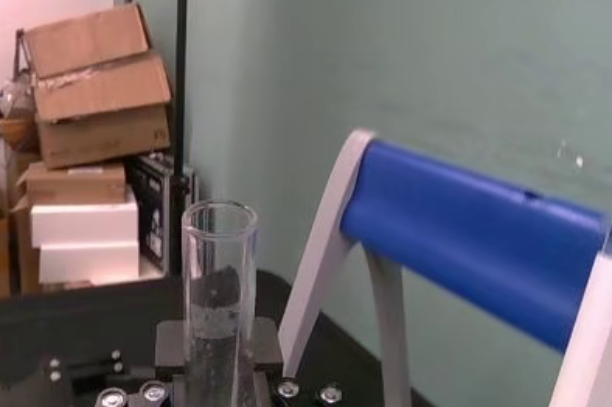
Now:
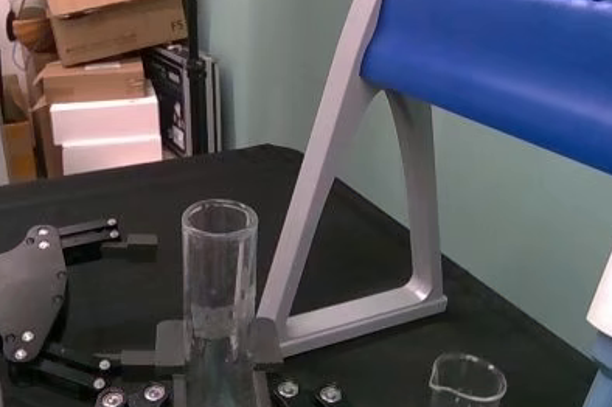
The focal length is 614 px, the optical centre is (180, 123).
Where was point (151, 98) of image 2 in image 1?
[131, 204]
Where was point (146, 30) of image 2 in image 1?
[130, 138]
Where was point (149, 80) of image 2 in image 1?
[130, 185]
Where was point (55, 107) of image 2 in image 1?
[36, 210]
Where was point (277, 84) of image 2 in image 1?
[255, 199]
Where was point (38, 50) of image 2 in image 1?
[22, 150]
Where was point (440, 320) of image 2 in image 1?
out of view
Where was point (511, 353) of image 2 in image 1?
out of view
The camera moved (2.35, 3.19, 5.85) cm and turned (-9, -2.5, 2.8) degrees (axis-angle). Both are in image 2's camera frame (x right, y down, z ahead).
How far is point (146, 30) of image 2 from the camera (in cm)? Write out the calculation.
In image 1: (130, 138)
Lens distortion: small
Corrected for the turn = (130, 138) rotated by (9, 2.5, -2.8) degrees = (155, 43)
Shift in y = 43 - 30 = 13 px
Pixels from centre = 43 - 123 = -80 px
Depth = (focal length * move down - pixels from centre * move ahead) / shift = (614 * 3.19 - (-80) * 5.85) / 13 = (1958.66 - (-468)) / 13 = 2426.66 / 13 = 186.7 cm
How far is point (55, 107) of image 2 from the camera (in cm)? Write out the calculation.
In image 1: (36, 210)
Lens distortion: small
Corrected for the turn = (36, 210) rotated by (9, 2.5, -2.8) degrees = (67, 119)
Shift in x = 67 - 55 = 12 px
Pixels from centre = 67 - 180 = -113 px
Depth = (focal length * move right - pixels from centre * move ahead) / shift = (614 * 2.35 - (-113) * 5.85) / 12 = (1442.9 - (-661.05)) / 12 = 2103.95 / 12 = 175.3 cm
